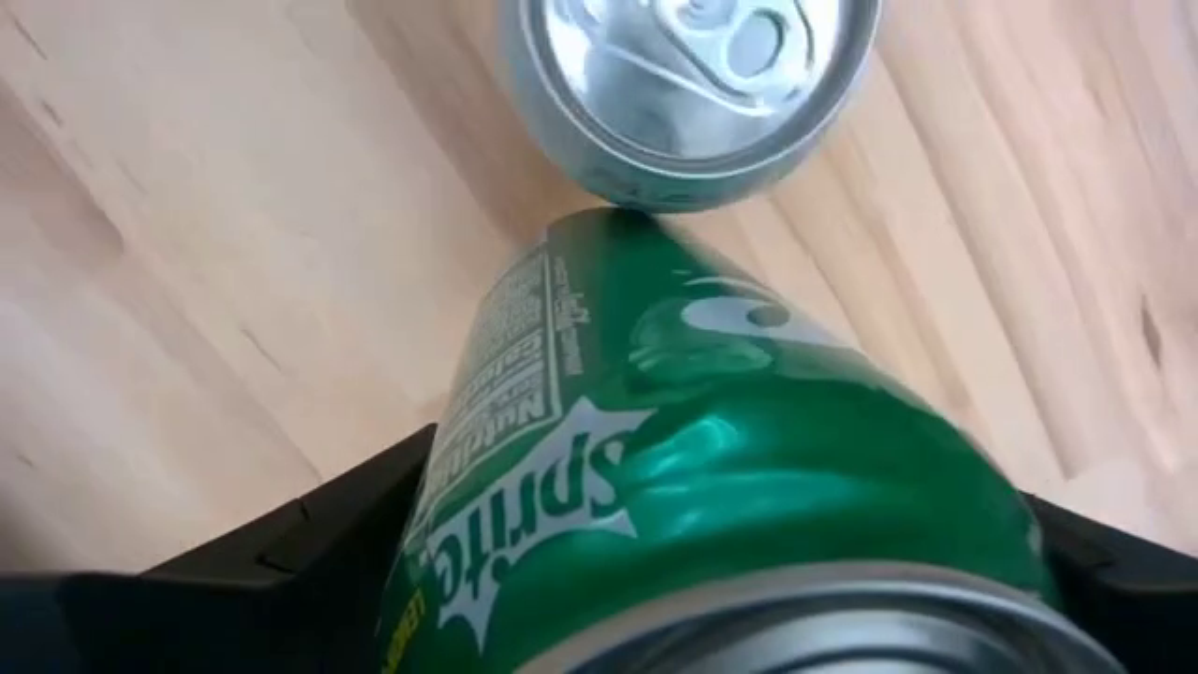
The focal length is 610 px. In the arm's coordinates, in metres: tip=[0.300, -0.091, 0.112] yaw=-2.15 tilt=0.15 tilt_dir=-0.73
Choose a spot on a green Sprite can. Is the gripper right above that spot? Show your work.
Green Sprite can: pixel (712, 467)
Spot straight below the gripper: (615, 325)
Error right in the image ≈ -0.001 m
Error up in the image ≈ 0.018 m (measured parallel to the ground, though from here the point appears below the landing spot)
Image right, in the arm's axes = (cos(yaw), sin(yaw)) = (cos(-2.15), sin(-2.15)) = (-0.547, -0.837)
Image up, in the arm's axes = (-sin(yaw), cos(yaw)) = (0.837, -0.547)
Move = error right * image right + error up * image up = -0.001 * (-0.547, -0.837) + 0.018 * (0.837, -0.547) = (0.016, -0.009) m
New position = tip + move = (0.300, -0.091) + (0.016, -0.009) = (0.316, -0.100) m
Distance to move = sqrt(0.016^2 + (-0.009)^2) = 0.018 m
Lined up (within 0.02 m)? 0.018 < 0.02, so yes
